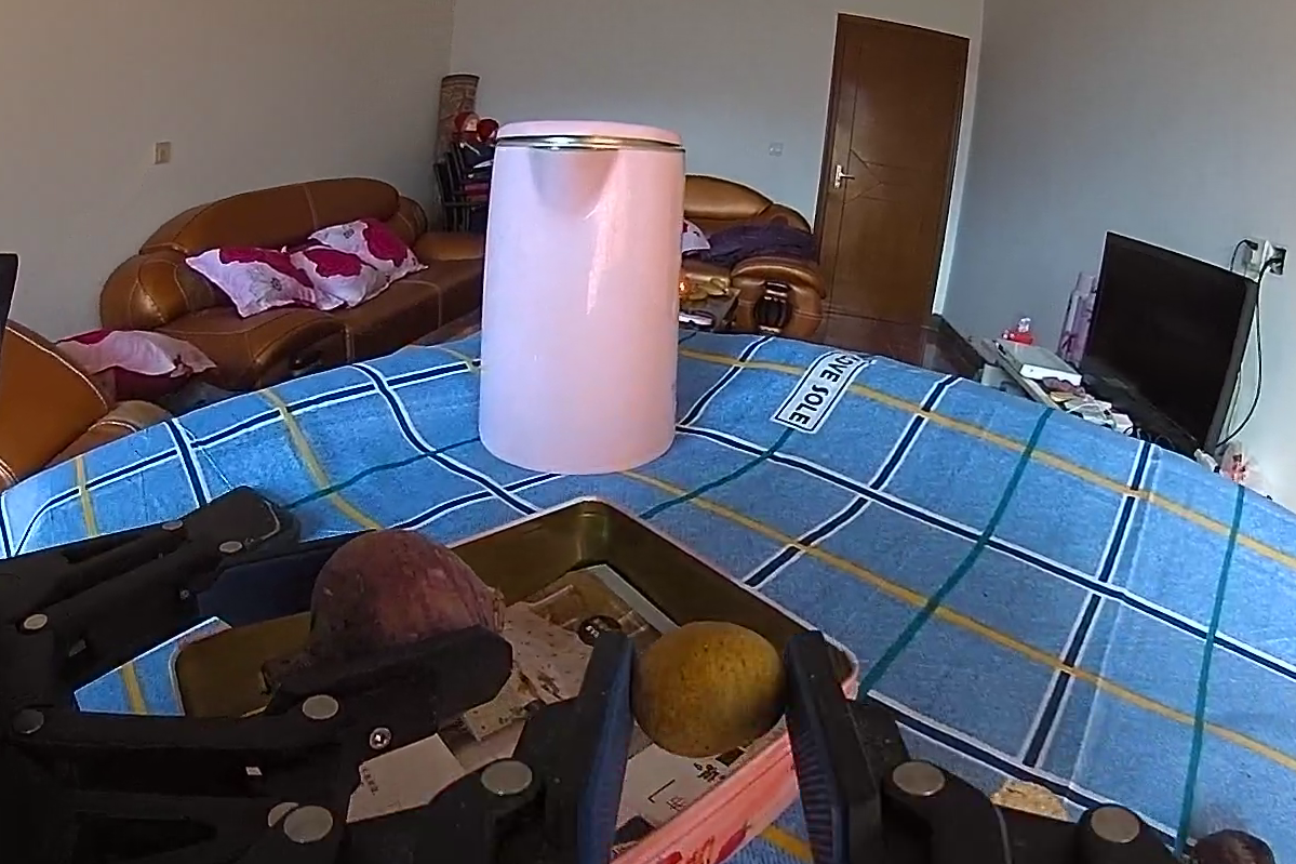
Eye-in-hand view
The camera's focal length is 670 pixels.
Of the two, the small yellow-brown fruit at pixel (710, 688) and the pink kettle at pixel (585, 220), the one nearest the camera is the small yellow-brown fruit.
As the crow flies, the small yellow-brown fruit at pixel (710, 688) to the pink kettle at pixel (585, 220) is 32 cm.
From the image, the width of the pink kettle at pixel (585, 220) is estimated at 12 cm.
